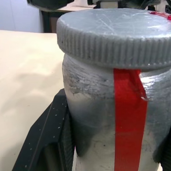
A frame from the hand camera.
How far off is pixel (72, 153) from pixel (88, 115) (centimetres)?
2.5 cm
Say how far pixel (124, 139) is from pixel (44, 124). Measure in centimetres.
2.9 cm
Quick one: depth of pixel (72, 153) (centimetres)?
7.6 cm
Find the distance between pixel (124, 139) and the camera. Measure in centimetres.
6.0 cm
What is the depth value of pixel (66, 103) (centimetres)?
7.2 cm
Under 3.7 cm from the camera, pixel (143, 152)?
No
Calculate the distance from pixel (143, 152) to pixel (66, 103). Measure in centimetres.
3.5 cm
Find the distance between pixel (44, 124) and the camera. Measure in centimetres.
6.5 cm
